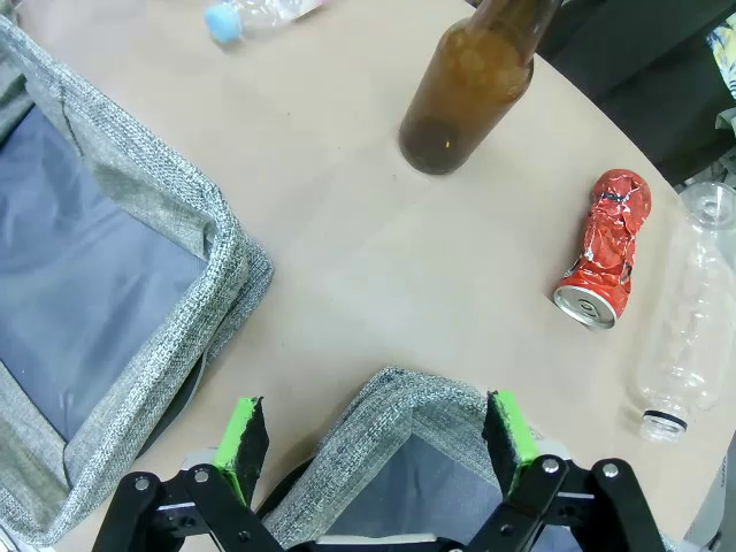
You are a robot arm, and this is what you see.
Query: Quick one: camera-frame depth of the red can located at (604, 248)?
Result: approx. 26.9 centimetres
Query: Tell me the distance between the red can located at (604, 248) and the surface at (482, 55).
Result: approx. 17.2 centimetres
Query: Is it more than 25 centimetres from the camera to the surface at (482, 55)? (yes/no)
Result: no
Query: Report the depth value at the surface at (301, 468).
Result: approx. 24.5 centimetres
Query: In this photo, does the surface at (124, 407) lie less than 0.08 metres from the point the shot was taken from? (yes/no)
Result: no
